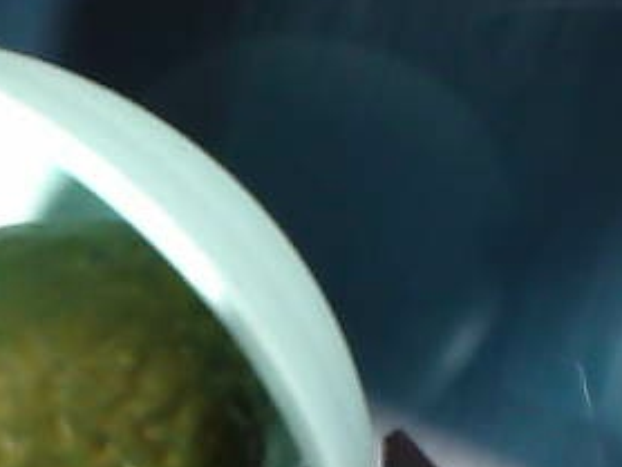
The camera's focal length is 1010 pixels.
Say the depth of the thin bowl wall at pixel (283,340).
9.5 cm.
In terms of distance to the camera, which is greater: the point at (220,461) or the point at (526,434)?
The point at (526,434).
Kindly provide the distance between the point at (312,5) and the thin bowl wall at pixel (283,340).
11.5 cm.
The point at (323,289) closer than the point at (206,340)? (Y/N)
N.
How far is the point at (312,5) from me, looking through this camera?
19.6 cm.
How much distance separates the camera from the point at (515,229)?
19.5 cm.
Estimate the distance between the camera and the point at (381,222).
20.1 cm.
